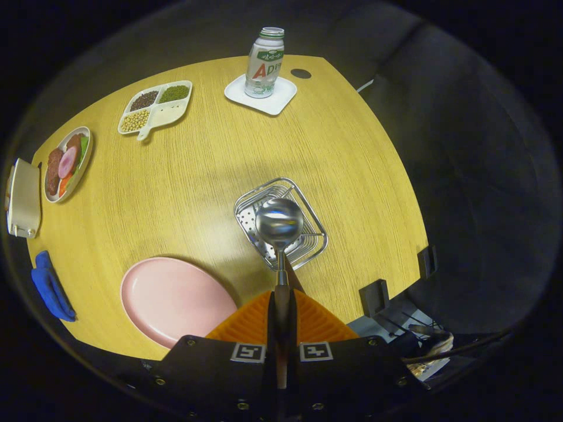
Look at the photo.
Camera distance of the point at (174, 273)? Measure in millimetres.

It's roughly 234 mm from the lens.

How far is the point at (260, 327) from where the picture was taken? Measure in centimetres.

About 8.3 cm.

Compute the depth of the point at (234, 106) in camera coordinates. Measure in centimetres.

Approximately 31.1 cm.

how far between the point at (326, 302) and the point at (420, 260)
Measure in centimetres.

Roughly 24.2 cm in a straight line.

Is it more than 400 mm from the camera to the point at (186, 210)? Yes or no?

No.

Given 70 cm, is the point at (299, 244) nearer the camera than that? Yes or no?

Yes.

